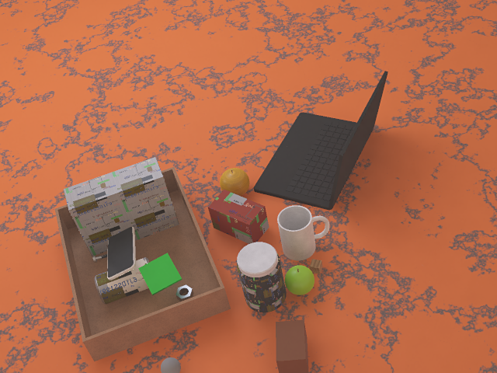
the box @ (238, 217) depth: 1.57 m
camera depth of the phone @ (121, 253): 1.54 m
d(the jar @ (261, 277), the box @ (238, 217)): 0.22 m
